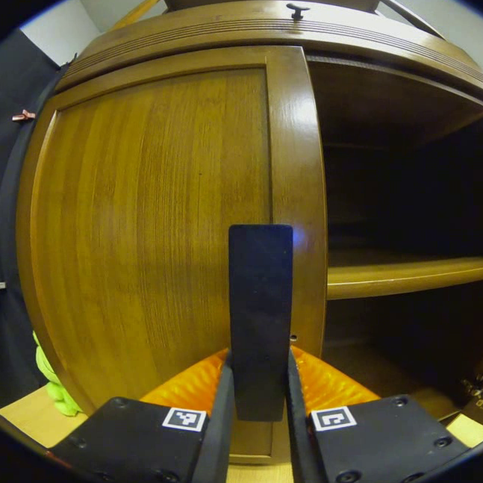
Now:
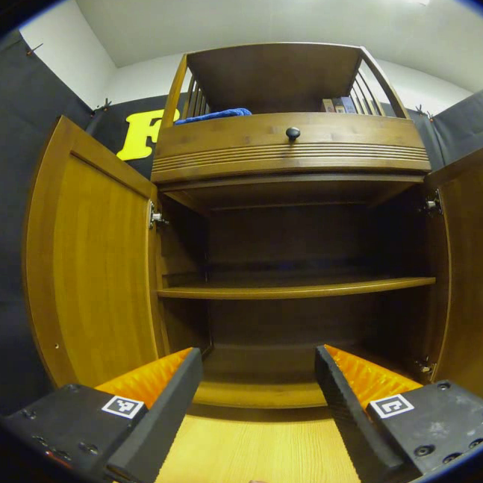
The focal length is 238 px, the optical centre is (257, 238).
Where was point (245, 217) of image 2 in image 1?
hidden
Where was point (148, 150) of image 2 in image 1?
hidden
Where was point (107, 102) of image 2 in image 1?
[79, 56]
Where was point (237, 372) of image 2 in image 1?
hidden
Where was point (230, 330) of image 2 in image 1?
hidden
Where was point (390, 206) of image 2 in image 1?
[431, 155]
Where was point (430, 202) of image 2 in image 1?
out of view
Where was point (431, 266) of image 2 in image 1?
out of view
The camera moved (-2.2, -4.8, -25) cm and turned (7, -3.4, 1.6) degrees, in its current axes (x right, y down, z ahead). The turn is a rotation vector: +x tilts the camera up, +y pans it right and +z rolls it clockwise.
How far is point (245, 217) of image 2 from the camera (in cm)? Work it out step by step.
In image 1: hidden, so can't triangulate
Depth ≈ 84.1 cm
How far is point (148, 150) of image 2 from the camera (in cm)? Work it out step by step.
In image 1: hidden, so can't triangulate
Depth ≈ 96.4 cm
